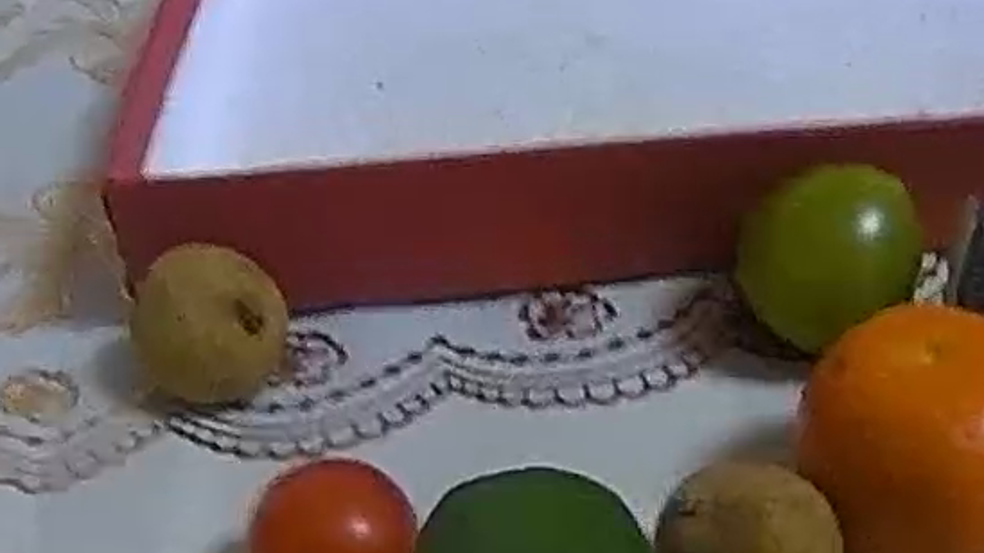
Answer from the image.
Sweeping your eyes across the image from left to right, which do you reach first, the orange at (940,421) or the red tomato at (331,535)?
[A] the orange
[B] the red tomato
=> [B] the red tomato
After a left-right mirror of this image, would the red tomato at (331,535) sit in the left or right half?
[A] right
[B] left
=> [A] right
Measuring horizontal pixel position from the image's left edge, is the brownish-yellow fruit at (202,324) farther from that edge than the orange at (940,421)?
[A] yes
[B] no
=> [B] no
